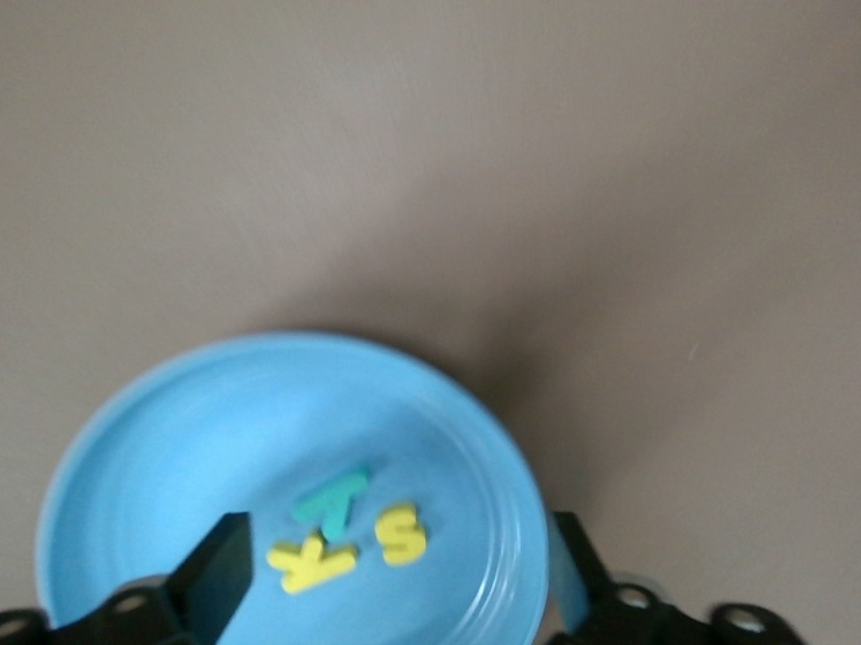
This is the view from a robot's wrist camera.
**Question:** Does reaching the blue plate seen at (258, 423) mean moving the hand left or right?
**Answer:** left

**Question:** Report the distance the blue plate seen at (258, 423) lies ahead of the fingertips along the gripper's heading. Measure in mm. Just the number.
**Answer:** 52

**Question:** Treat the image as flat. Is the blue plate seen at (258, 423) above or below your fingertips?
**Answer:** above

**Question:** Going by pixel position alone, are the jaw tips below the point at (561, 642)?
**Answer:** no

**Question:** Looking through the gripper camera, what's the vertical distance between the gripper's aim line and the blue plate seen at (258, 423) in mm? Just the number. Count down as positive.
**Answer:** -18

